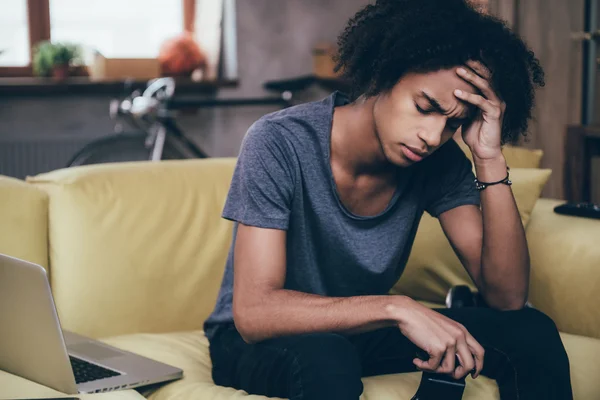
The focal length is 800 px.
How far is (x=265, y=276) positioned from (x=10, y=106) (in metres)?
3.05

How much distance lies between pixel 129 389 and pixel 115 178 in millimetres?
608

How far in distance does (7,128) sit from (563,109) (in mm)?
2647

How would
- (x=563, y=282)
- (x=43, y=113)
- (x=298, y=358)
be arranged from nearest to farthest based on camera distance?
(x=298, y=358) < (x=563, y=282) < (x=43, y=113)

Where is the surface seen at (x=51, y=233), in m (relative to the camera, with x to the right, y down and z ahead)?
(-0.56, 0.08, 1.80)

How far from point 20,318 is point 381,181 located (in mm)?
718

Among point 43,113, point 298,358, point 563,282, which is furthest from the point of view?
point 43,113

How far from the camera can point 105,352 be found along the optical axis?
1628 millimetres

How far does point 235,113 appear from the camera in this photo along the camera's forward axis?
443 centimetres

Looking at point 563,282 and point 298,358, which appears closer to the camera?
point 298,358

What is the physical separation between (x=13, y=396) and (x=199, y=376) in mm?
401

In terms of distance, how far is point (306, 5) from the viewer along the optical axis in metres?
4.46

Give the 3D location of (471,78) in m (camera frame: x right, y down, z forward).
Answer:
(0.30, -0.21, 1.40)

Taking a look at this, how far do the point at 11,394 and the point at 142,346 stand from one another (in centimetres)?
49

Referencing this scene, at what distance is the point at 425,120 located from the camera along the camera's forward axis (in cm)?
138

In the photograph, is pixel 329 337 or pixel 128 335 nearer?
pixel 329 337

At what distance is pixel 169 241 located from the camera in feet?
6.15

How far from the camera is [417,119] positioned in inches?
54.4

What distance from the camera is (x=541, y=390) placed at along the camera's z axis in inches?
54.0

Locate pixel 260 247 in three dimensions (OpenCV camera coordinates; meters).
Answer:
(-0.07, 0.08, 1.36)

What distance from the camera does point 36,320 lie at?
122cm

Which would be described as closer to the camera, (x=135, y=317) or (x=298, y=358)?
(x=298, y=358)

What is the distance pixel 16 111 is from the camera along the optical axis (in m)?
4.01
